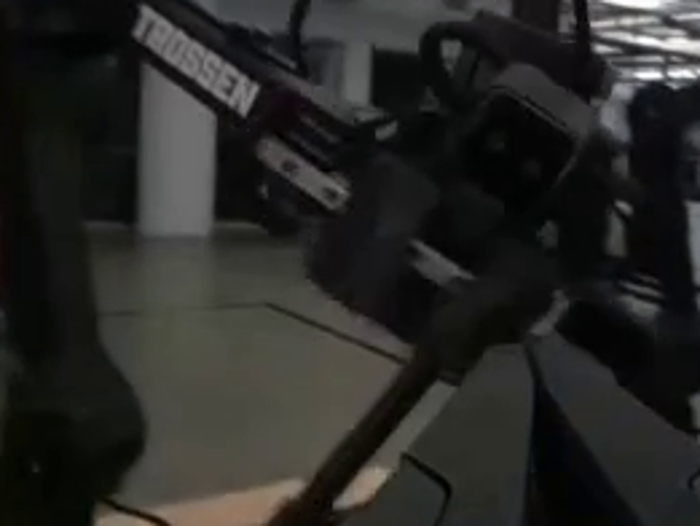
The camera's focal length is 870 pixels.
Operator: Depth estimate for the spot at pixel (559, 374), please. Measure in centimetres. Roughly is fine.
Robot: 9 centimetres
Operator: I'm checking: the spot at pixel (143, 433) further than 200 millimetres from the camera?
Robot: yes
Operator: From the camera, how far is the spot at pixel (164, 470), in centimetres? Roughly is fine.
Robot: 264 centimetres
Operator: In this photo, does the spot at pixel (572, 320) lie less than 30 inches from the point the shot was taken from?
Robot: yes
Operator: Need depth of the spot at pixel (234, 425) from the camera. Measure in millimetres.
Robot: 3051 millimetres
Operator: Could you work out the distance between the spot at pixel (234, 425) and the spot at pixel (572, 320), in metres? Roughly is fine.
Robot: 2.79 metres
